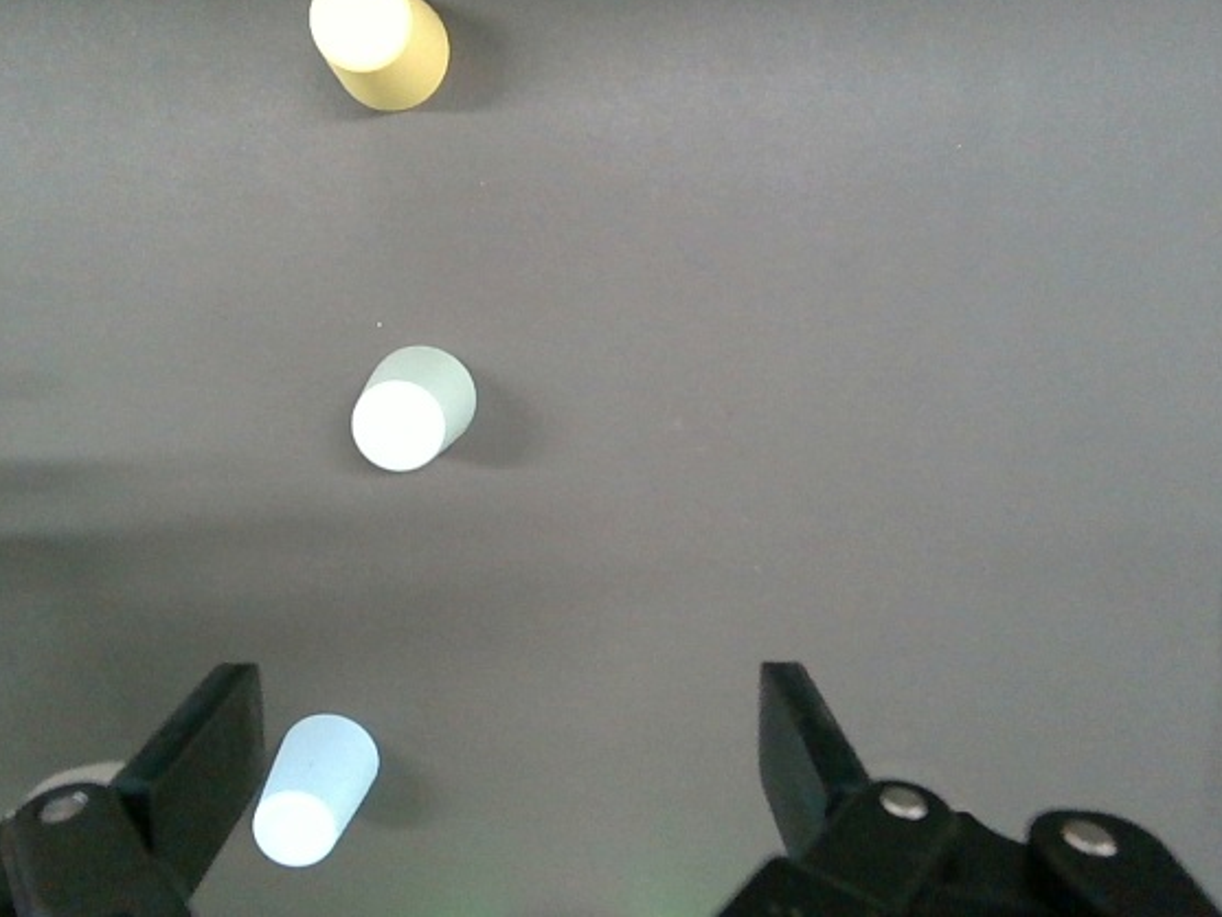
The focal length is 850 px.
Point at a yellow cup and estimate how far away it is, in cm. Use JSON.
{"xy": [380, 40], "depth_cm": 46.6}
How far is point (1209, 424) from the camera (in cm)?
57.7
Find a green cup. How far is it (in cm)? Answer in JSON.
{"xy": [413, 411], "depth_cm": 48.8}
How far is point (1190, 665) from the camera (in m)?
0.610
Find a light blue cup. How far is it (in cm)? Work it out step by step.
Position in the image: (314, 790)
Edge pixels: (277, 863), (349, 720)
Size in pixels = √((349 - 277)² + (863 - 720)²) = 160 px
True size ≈ 10.5 cm
Distance from the camera = focal length · true size / size in pixels = 850 · 10.5 / 160 = 55.8 cm
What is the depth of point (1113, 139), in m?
0.545
